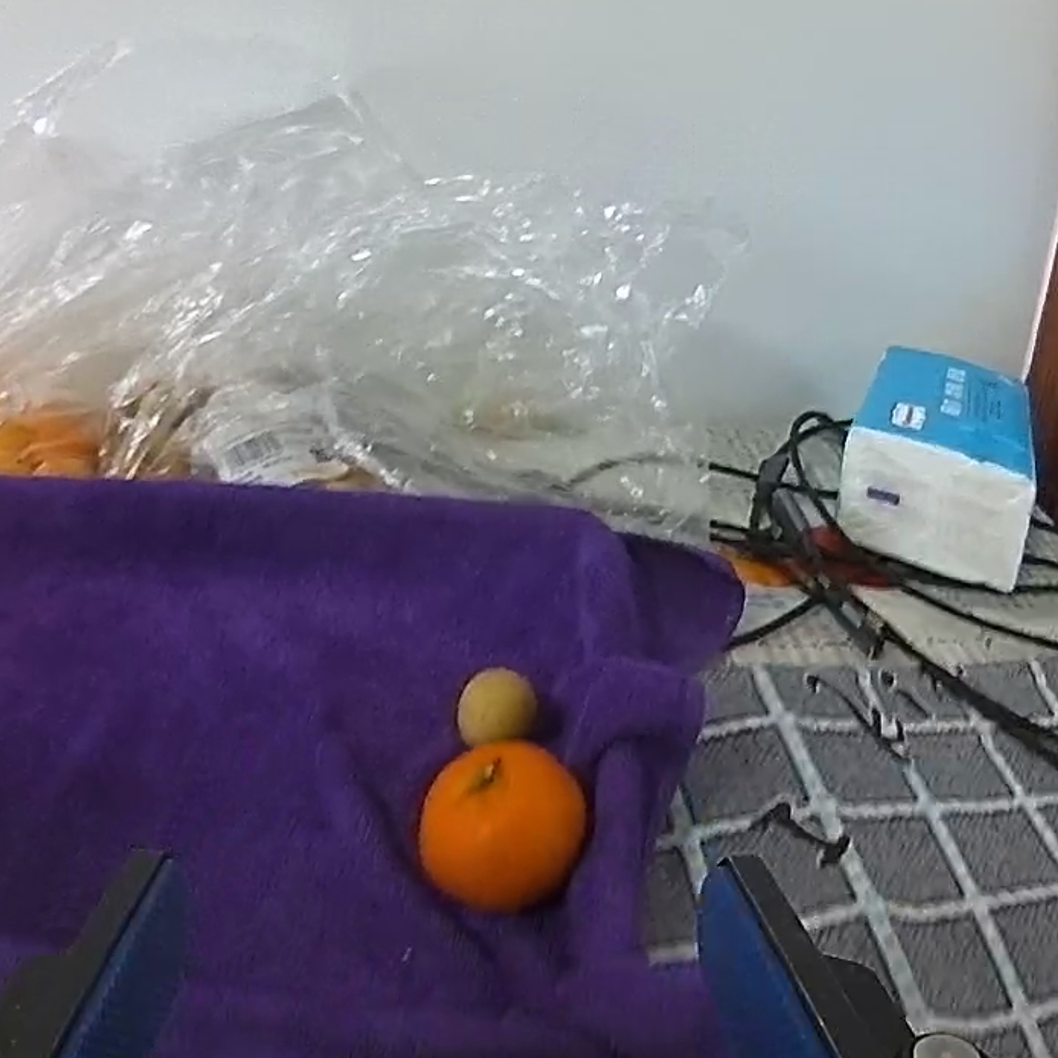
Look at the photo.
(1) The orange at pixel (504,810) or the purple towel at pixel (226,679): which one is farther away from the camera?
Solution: It would be the purple towel.
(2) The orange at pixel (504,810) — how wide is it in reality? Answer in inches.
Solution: Something like 1.6 inches.
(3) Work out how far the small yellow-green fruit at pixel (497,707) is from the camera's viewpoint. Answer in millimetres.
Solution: Close to 272 millimetres.
